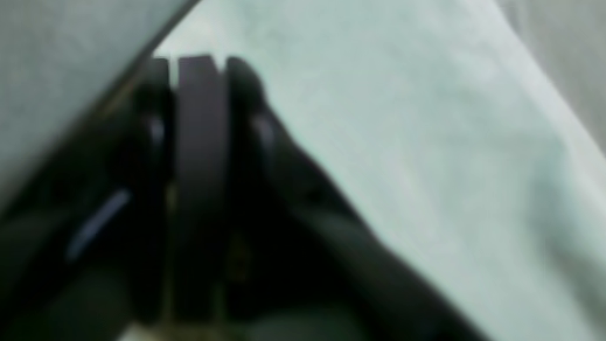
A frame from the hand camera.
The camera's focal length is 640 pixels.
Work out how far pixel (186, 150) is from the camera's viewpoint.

0.098 m

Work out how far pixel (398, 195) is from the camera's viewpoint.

0.204 m

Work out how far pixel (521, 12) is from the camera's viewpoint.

0.242 m

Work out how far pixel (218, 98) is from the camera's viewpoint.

0.103 m

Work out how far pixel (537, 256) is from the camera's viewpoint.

0.231 m

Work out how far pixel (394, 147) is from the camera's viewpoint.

0.203 m

